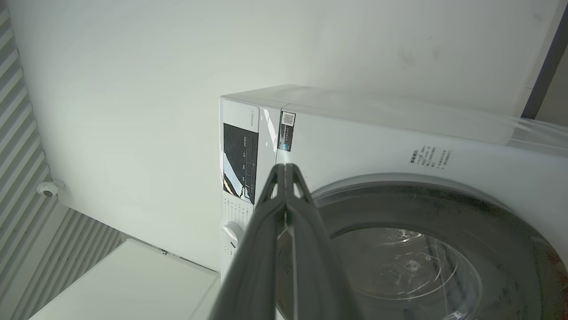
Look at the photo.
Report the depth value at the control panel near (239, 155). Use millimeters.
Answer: Its depth is about 432 mm.
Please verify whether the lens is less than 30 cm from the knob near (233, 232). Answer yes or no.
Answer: No.
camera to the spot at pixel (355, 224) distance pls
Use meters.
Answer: The camera is 0.364 m from the spot at pixel (355, 224).
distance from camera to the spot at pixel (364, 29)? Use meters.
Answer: That's 0.787 m.
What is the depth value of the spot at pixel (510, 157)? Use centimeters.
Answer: That's 27.9 cm.
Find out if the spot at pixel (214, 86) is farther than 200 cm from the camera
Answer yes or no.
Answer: No.
